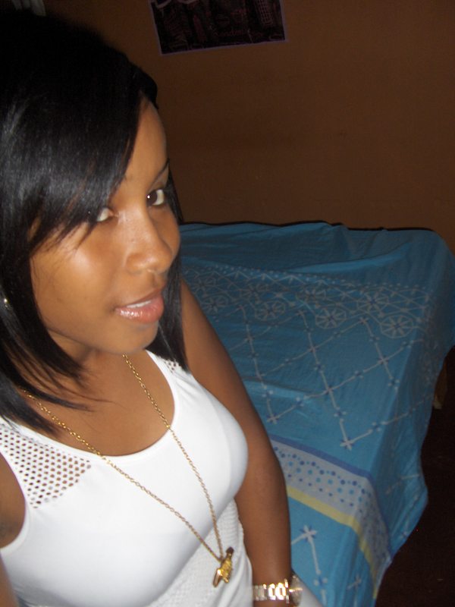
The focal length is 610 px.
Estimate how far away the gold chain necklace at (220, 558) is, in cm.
61.5
